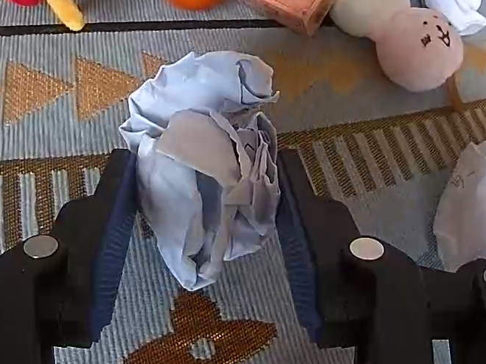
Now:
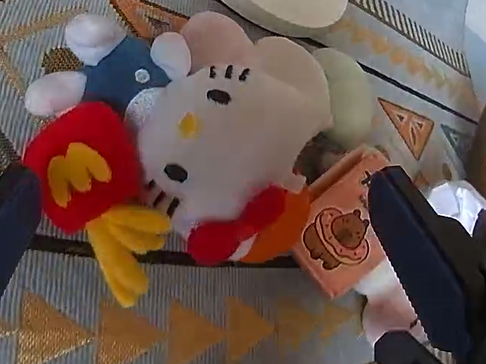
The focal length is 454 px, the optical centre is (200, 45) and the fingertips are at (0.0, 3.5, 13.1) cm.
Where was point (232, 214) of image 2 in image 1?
out of view
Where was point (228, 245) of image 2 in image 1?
out of view
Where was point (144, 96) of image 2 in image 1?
out of view
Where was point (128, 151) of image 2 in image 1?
out of view
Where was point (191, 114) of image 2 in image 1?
out of view
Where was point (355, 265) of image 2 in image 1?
out of view
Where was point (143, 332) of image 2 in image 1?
[120, 82]
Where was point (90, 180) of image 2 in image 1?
out of view
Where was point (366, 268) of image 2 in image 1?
out of view
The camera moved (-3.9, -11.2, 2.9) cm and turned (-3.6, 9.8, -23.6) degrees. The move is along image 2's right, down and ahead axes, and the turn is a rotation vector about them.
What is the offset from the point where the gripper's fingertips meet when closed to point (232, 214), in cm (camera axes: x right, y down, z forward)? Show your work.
In image 1: out of view, so can't triangulate
Depth ≈ 12.0 cm
Right of the camera ≈ 0.9 cm
Down from the camera ≈ 4.7 cm
From the fingertips = (right, down, depth) − fingertips = (0.9, 4.7, 12.0) − (0.0, 3.5, 13.1) = (0.9, 1.2, -1.1) cm
Between the fingers? yes
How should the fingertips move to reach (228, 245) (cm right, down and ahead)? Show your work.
In image 1: out of view, so can't triangulate
Depth ≈ 12.0 cm
Right of the camera ≈ 0.8 cm
Down from the camera ≈ 5.7 cm
From the fingertips = (right, down, depth) − fingertips = (0.8, 5.7, 12.0) − (0.0, 3.5, 13.1) = (0.8, 2.2, -1.1) cm
Between the fingers? no
